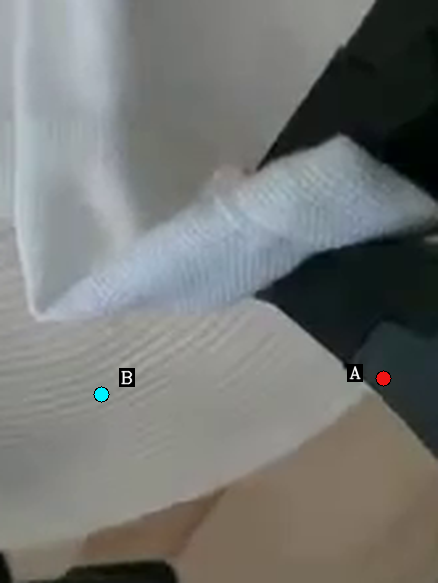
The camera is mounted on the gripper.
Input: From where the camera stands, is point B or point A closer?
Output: point A
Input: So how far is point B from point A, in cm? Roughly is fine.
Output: 26cm
